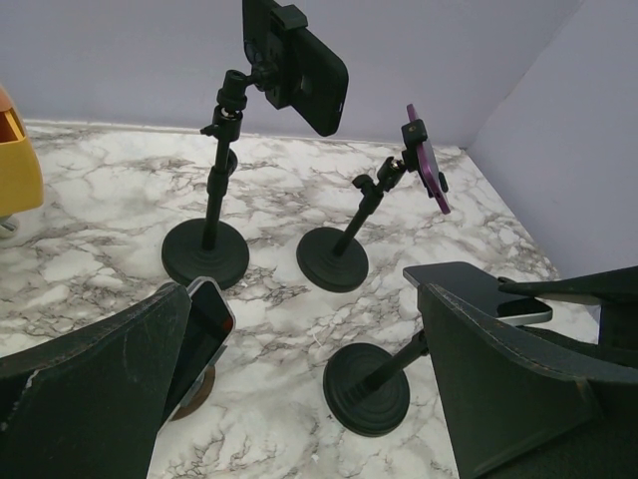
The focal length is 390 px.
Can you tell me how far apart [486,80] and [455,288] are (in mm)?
692

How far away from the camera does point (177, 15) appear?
526 mm

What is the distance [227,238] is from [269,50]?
256mm

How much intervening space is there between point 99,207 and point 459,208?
0.649 m

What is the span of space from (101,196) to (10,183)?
0.185 metres

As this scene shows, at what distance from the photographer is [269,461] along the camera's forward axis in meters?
0.397

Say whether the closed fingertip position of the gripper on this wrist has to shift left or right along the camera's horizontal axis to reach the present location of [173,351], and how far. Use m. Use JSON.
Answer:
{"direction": "left", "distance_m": 0.044}

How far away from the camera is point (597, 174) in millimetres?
740

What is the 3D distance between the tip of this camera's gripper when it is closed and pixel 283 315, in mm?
368

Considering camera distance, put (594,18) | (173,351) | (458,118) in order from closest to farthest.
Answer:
(173,351), (594,18), (458,118)

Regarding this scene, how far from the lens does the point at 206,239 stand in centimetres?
48.9

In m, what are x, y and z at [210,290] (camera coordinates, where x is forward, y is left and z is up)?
(0.370, 0.106, -0.044)

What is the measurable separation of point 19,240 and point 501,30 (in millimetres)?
849

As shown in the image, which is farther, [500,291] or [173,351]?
[500,291]

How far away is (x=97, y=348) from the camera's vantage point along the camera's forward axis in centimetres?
8.9

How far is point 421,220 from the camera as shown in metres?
0.735

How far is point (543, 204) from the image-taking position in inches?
33.00

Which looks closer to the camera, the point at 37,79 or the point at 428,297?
the point at 428,297

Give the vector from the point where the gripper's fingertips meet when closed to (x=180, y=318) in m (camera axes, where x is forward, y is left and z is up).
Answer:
(-0.008, 0.045, -0.008)

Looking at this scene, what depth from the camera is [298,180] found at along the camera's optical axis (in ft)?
2.245

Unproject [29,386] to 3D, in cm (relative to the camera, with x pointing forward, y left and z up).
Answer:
(6.9, 5.2, -2.5)

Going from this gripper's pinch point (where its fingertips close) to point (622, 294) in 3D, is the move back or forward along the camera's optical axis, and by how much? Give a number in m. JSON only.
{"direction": "forward", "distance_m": 0.088}

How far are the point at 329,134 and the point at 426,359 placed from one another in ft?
1.137

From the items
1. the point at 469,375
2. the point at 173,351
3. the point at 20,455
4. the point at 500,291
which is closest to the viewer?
the point at 20,455

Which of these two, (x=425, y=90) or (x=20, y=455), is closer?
(x=20, y=455)

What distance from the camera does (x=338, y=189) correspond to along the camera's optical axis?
0.707m

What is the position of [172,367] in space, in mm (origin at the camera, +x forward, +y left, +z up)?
(133, 51, -42)
